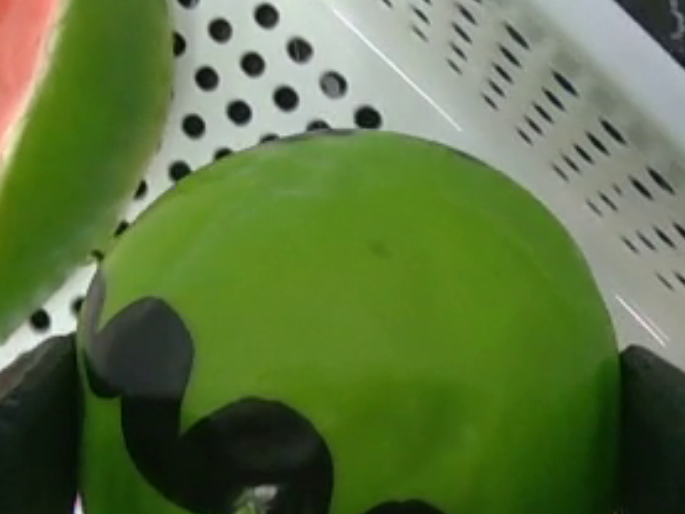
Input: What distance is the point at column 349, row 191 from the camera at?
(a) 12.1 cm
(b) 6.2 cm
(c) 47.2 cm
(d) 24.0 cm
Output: (a) 12.1 cm
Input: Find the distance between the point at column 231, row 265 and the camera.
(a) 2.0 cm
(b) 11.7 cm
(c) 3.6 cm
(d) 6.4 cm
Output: (b) 11.7 cm
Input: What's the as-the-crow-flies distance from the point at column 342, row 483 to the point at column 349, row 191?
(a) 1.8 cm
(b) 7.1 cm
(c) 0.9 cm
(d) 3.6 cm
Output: (d) 3.6 cm
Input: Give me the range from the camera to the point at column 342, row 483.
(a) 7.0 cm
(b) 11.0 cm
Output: (b) 11.0 cm
